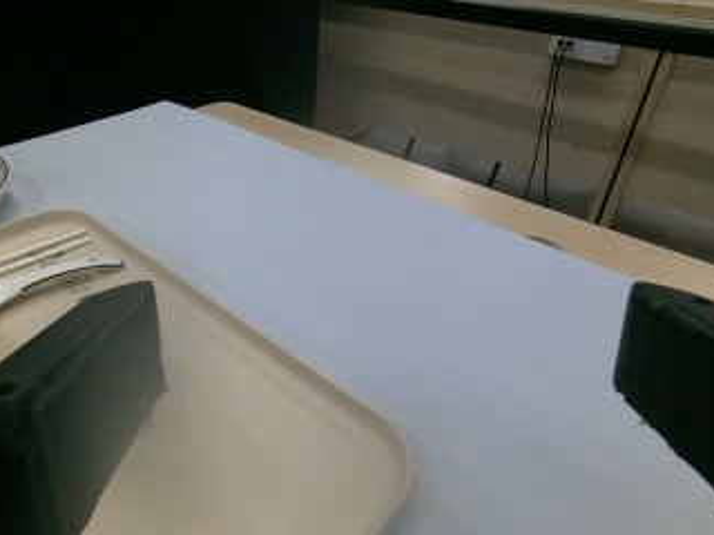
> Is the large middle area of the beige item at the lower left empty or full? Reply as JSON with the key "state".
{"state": "empty"}
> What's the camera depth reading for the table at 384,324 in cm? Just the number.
32.8
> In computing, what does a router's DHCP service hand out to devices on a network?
IP addresses
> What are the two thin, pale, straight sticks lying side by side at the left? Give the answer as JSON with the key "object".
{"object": "chopsticks"}
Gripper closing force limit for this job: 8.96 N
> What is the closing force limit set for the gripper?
The gripper's closing force limit is 8.96 N.
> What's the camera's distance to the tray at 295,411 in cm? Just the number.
26.4
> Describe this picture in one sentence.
Two dark gripper fingers reach over a white-topped table holding a beige tray with chopsticks and a spoon on it, with a wall socket and cables in the background.
